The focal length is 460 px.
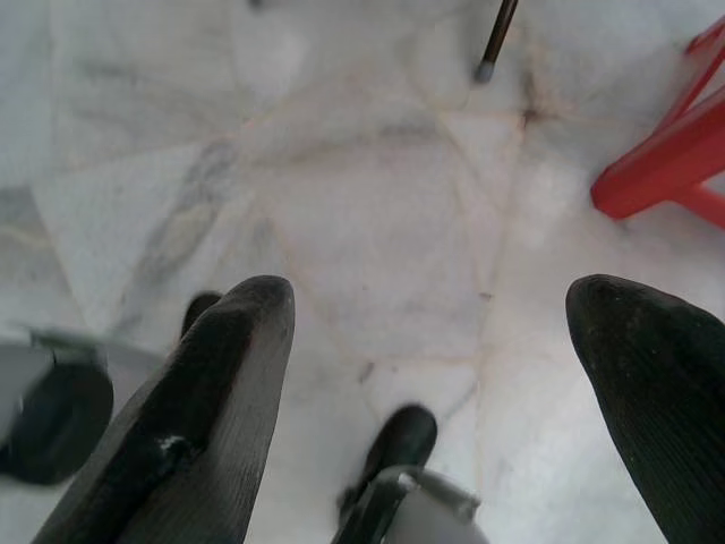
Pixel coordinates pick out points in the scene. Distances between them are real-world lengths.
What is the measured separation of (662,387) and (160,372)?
7.4 cm

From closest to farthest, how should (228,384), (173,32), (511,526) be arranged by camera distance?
(228,384) < (511,526) < (173,32)

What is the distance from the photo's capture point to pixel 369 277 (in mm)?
655

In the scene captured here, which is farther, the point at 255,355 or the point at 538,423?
the point at 538,423

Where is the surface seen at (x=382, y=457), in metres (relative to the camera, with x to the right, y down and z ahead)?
(0.030, 0.246, 0.586)

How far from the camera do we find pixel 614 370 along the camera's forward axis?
0.082 m

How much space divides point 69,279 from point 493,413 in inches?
24.97

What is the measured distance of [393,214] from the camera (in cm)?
66.5

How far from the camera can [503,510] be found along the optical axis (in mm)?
604

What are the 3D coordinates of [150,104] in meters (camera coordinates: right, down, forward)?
(-0.323, -0.248, 0.707)

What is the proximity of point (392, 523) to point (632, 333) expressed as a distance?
0.250 metres

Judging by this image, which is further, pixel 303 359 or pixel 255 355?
pixel 303 359

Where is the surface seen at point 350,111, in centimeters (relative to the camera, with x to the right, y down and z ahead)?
(-1.3, -23.0, 68.7)

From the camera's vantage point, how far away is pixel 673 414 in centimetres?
6.9

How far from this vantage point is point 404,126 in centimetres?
68.1

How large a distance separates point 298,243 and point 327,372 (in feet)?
0.616

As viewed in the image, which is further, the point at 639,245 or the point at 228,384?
the point at 639,245

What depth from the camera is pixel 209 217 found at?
67.3 centimetres

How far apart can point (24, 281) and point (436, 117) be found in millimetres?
654

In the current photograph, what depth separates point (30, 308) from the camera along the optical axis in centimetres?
66.7

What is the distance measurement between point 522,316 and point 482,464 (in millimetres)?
207

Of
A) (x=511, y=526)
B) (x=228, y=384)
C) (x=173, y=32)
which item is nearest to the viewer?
(x=228, y=384)

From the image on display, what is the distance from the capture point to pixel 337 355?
0.637 metres
